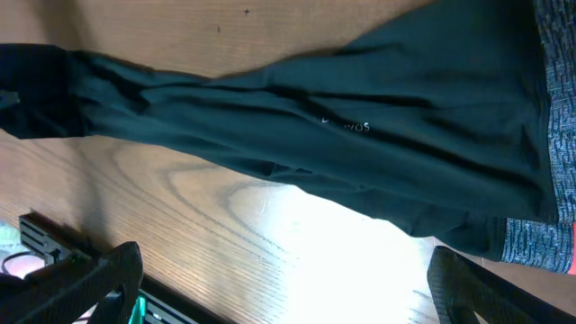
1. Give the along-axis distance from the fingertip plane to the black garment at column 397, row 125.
About 152 mm.
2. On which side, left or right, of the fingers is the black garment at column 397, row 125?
Should be right.
